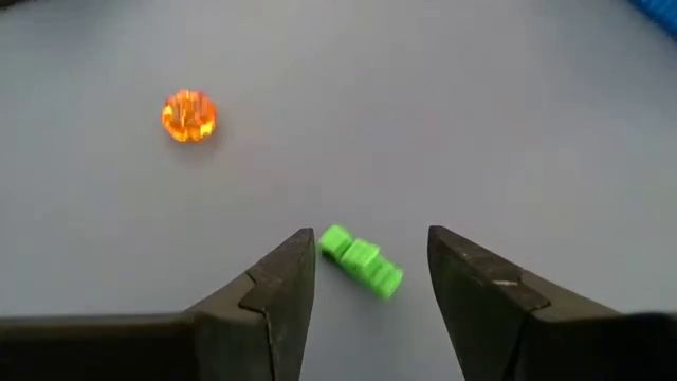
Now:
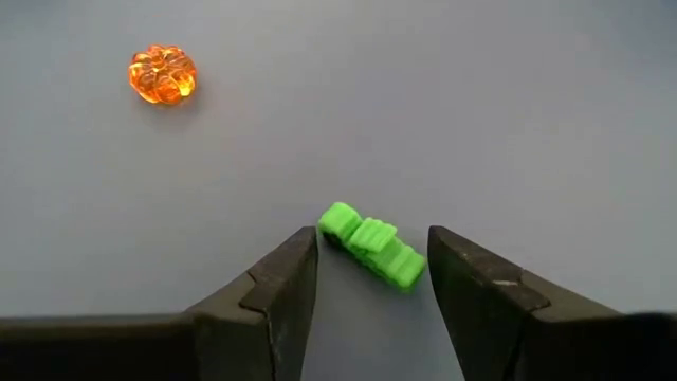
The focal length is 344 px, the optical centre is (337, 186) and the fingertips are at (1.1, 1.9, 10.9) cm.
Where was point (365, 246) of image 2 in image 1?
[355, 262]
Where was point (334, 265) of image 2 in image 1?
[329, 275]
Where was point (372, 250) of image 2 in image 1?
[360, 265]
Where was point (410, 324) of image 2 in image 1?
[395, 329]
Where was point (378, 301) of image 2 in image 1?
[365, 308]
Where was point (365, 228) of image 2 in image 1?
[355, 247]
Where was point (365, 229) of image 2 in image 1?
[355, 248]
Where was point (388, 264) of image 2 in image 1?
[373, 277]
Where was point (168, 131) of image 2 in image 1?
[192, 164]
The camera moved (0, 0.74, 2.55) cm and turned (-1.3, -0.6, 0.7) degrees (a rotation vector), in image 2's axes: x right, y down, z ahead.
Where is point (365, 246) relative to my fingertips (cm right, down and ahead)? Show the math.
Match in image 1: (355, 262)
Lens distortion: small, but the shift is too small to rely on once the turn is undone
Depth ≈ 9.4 cm
Right of the camera = (x - centre x) · depth / focal length = (365 - 337) · 9.4 / 344 = 0.8 cm
Down from the camera = (y - centre y) · depth / focal length = (246 - 186) · 9.4 / 344 = 1.6 cm
From the fingertips = (right, down, depth) - fingertips = (0.8, 1.6, 9.4) - (1.1, 1.9, 10.9) = (-0.3, -0.3, -1.5) cm
Would closing now pinch that exact spot? yes
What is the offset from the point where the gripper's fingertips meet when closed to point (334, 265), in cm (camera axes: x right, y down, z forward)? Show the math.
Match in image 1: (329, 275)
Lens distortion: small
With the camera's turn undone = (329, 275) rotated by (1.3, 0.6, -0.7) degrees = (334, 267)
Parallax in y = 267 - 265 = 2 px, too small to triangulate
Depth ≈ 10.5 cm
Right of the camera = (x - centre x) · depth / focal length = (334 - 337) · 10.5 / 344 = -0.1 cm
Down from the camera = (y - centre y) · depth / focal length = (265 - 186) · 10.5 / 344 = 2.4 cm
From the fingertips = (right, down, depth) - fingertips = (-0.1, 2.4, 10.5) - (1.1, 1.9, 10.9) = (-1.2, 0.5, -0.4) cm
Would closing now pinch that exact spot? yes
